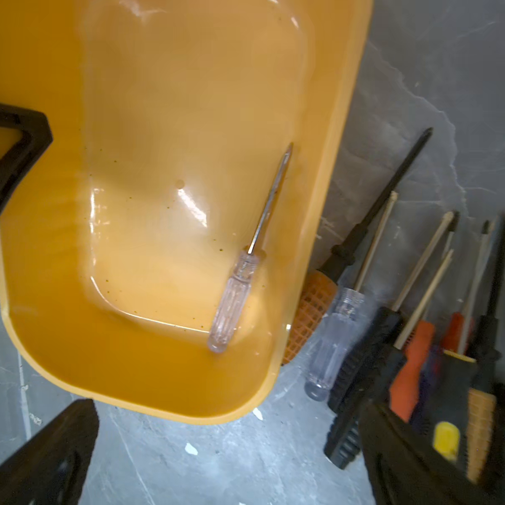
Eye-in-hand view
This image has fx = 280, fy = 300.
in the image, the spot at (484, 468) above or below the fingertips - Below.
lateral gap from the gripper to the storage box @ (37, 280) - 12.1 cm to the left.
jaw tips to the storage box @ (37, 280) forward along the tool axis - 9.5 cm.
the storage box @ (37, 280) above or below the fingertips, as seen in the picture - Above.
